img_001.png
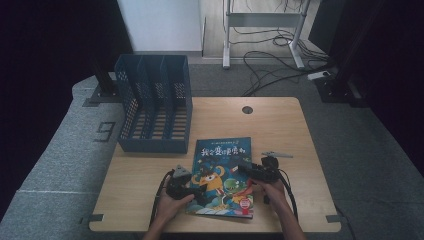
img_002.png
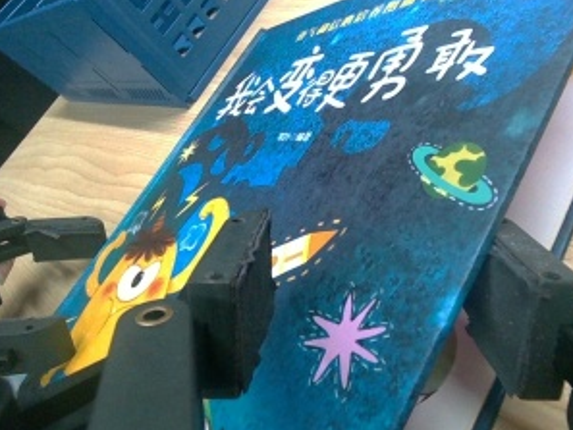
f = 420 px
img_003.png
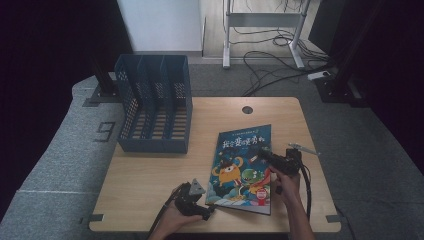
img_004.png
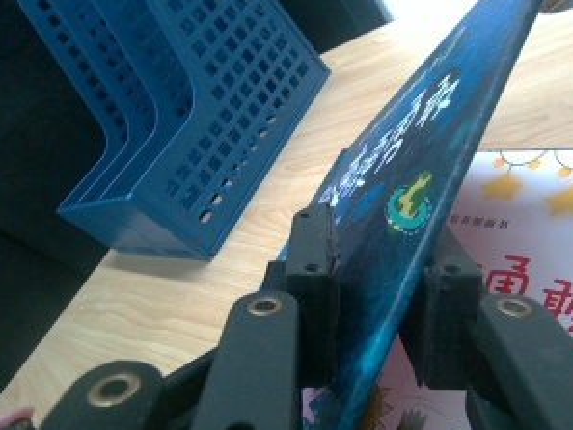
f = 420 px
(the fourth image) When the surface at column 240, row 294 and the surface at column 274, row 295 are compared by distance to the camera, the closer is the surface at column 274, row 295.
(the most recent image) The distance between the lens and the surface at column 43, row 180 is 1209 mm.
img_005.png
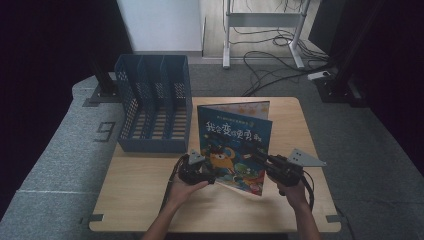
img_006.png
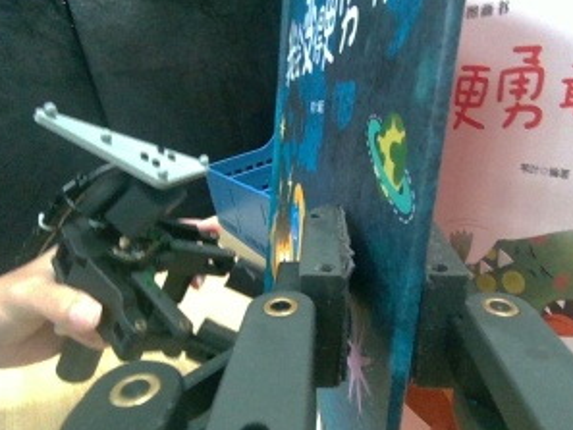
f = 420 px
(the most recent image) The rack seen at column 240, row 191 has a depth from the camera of 492 mm.
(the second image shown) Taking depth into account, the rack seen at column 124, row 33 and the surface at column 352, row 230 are 227 mm apart.
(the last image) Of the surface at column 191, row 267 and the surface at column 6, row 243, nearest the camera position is the surface at column 191, row 267.
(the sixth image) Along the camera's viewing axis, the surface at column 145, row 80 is 1239 mm out.
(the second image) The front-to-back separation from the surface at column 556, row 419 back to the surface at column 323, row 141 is 65 mm.
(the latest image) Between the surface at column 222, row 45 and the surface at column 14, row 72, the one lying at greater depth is the surface at column 222, row 45.
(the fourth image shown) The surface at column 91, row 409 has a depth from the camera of 55 mm.
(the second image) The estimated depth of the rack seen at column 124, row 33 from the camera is 264 mm.
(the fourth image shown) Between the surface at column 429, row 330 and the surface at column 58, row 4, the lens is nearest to the surface at column 429, row 330.
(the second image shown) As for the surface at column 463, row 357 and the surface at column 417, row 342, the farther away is the surface at column 463, row 357.
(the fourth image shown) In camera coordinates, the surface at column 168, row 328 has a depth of 353 mm.
